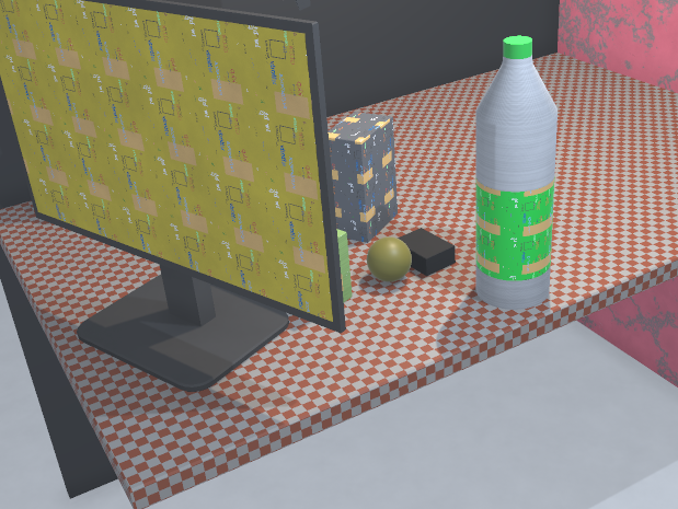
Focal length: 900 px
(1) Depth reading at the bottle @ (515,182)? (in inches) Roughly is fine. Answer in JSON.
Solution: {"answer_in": 39}
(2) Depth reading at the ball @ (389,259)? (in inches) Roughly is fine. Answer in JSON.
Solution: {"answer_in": 43}
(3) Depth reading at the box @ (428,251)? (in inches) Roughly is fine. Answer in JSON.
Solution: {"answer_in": 45}
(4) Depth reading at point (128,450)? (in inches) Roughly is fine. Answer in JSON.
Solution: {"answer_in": 36}
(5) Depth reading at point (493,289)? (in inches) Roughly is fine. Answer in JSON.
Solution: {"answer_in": 42}
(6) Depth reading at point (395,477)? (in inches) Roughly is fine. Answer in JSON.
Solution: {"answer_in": 67}
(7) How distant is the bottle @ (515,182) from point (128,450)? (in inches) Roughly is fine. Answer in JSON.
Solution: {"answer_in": 19}
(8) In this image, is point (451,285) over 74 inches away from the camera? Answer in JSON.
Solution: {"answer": false}
